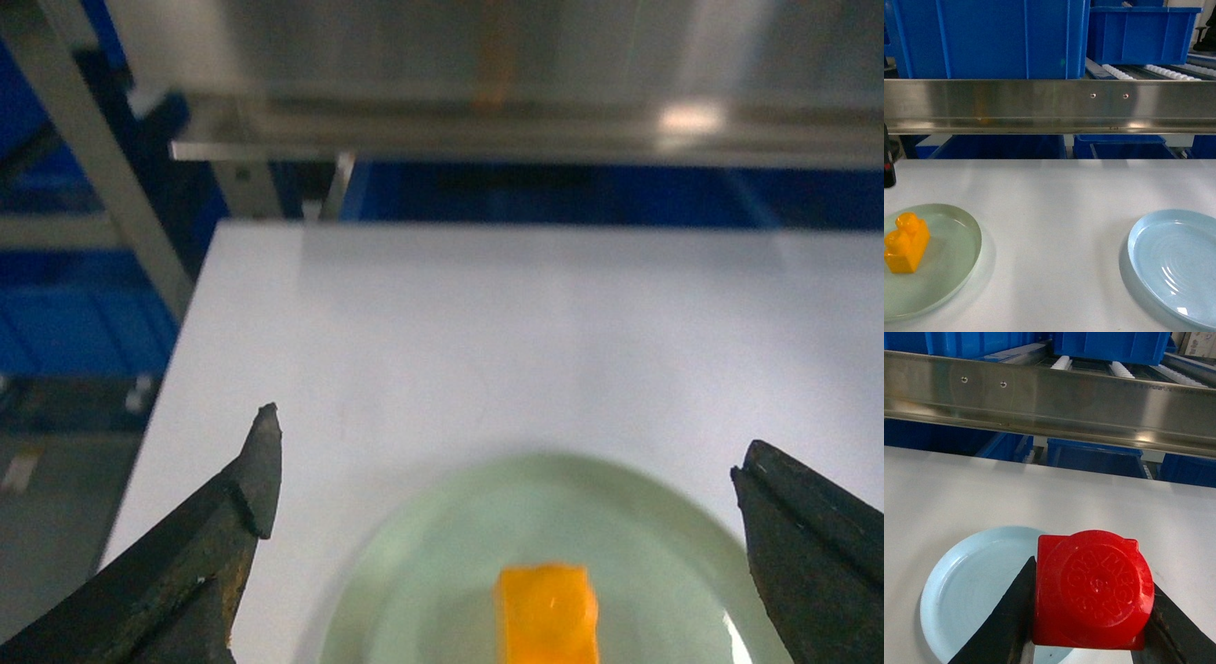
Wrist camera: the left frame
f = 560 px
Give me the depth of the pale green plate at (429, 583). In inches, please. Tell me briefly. Around 9.0 inches.
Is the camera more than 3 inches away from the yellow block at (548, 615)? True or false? True
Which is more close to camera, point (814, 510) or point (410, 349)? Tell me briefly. Looks like point (814, 510).
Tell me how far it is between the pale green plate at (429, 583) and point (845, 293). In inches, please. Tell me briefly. Estimated: 11.9 inches.
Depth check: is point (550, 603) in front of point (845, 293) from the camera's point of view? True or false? True
